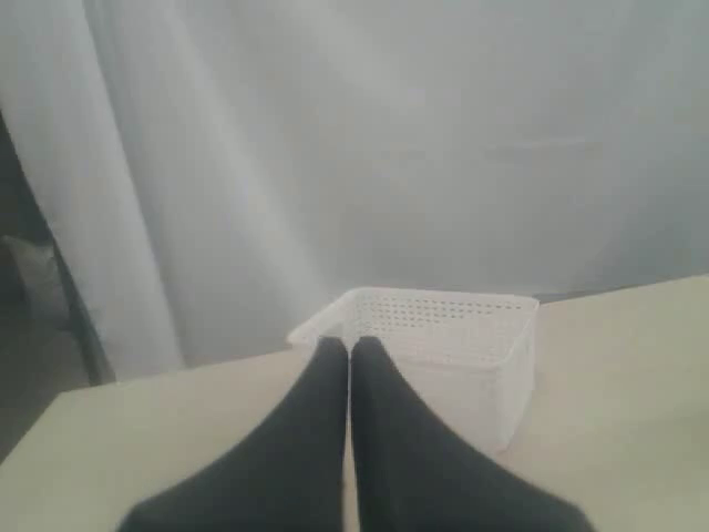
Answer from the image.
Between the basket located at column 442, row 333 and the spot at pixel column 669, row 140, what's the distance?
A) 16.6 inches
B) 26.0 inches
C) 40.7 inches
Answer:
B)
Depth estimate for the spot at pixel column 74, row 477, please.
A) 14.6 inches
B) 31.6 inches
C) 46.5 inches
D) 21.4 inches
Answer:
D)
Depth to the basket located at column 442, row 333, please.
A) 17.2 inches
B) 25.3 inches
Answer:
B)
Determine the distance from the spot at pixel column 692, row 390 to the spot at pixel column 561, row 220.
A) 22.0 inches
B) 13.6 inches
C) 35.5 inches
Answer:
A)
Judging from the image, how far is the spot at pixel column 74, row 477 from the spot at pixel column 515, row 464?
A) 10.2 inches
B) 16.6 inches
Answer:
B)
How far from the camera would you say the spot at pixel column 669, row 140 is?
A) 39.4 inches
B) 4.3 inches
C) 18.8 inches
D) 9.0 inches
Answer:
A)
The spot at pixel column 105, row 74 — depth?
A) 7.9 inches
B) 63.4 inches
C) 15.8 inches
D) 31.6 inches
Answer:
D)
